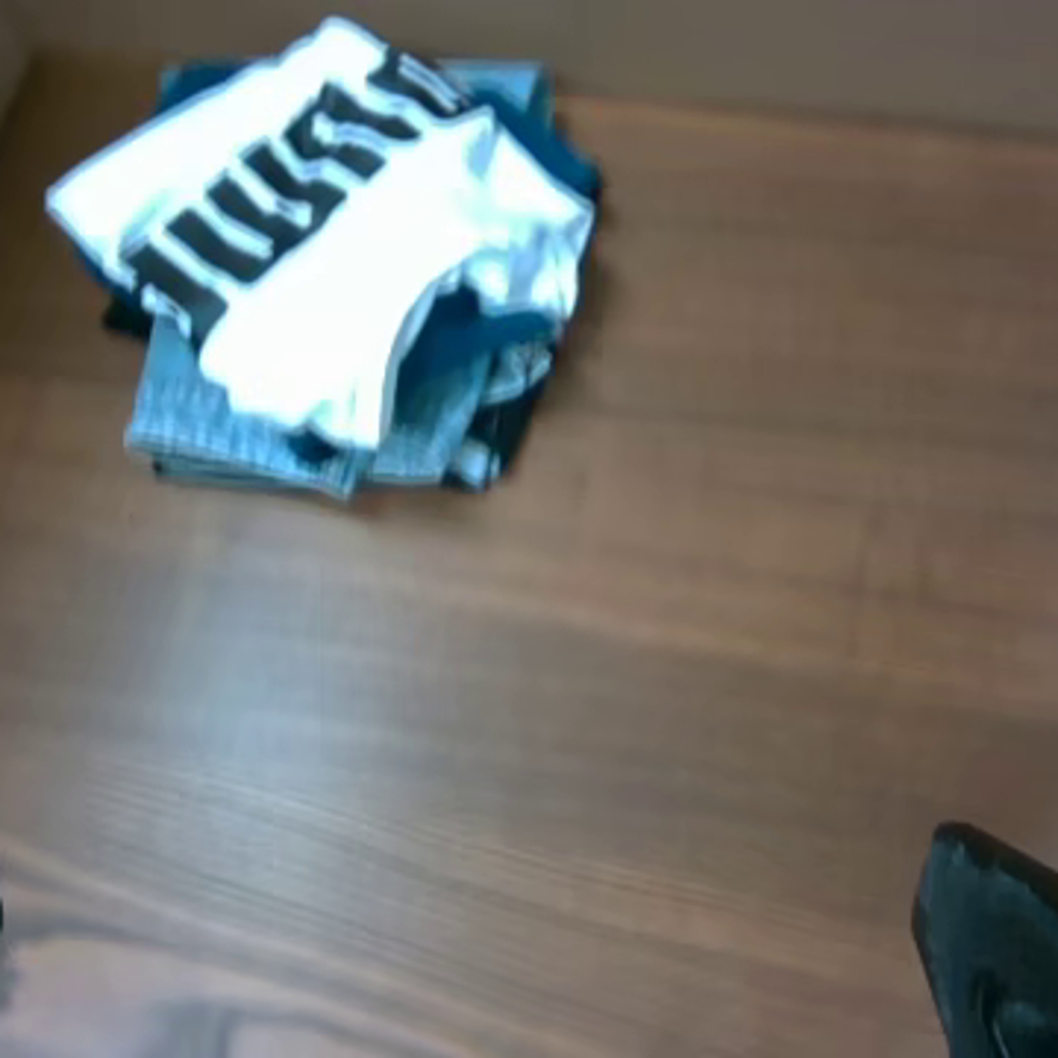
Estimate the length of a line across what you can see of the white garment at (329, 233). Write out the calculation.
Actual size ≈ 20.7 cm
Edge pixels: (201, 356), (466, 102)
Size in pixels = √((466 - 201)² + (356 - 102)²) = 367 px
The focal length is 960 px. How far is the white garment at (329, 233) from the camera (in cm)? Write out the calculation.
Depth = focal length × actual size / size in pixels = 960 × 20.7 / 367 = 54.1 cm
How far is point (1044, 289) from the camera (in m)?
0.587
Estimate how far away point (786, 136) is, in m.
0.644
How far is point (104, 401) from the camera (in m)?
0.623
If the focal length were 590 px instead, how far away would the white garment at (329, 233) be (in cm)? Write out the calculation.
Depth = focal length × actual size / size in pixels = 590 × 20.7 / 367 = 33.3 cm
